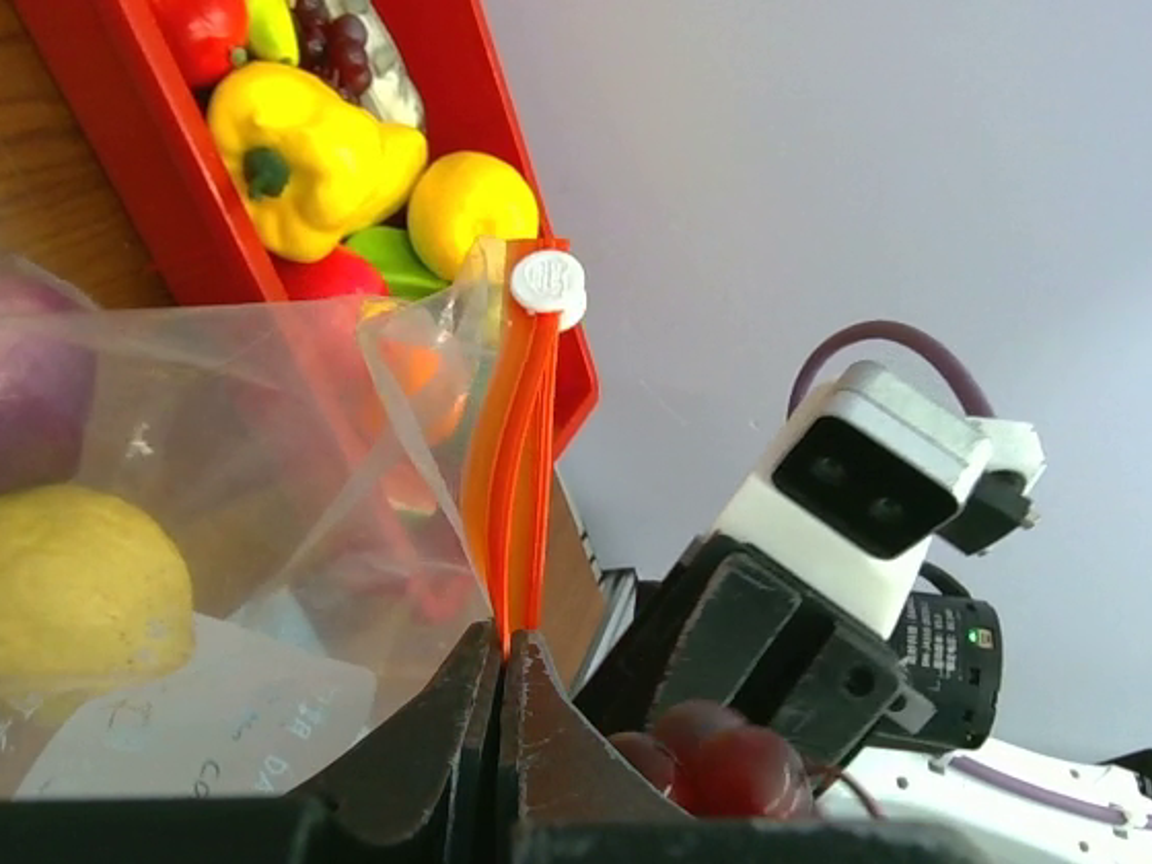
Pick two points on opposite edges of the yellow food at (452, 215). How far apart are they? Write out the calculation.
Physical span ≈ 7.4 cm
Endpoints: (412, 237), (523, 178)
Apparent span = √((523 - 412)² + (237 - 178)²) = 126 px
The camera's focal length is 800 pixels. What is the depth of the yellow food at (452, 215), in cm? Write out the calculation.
Distance = focal length · physical span / apparent span = 800 · 7.4 / 126 = 47.0 cm
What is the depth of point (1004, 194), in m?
0.55
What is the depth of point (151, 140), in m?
0.34
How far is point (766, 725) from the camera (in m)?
0.21
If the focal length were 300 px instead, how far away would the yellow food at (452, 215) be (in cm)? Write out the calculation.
Distance = focal length · physical span / apparent span = 300 · 7.4 / 126 = 17.6 cm
